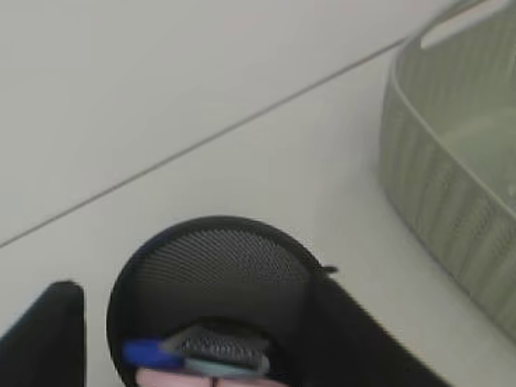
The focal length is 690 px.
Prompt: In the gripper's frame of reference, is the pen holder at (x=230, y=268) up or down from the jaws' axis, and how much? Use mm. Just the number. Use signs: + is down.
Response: 69

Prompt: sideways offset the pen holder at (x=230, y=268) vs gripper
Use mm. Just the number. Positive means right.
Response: 17

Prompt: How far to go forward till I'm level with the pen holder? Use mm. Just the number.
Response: 135

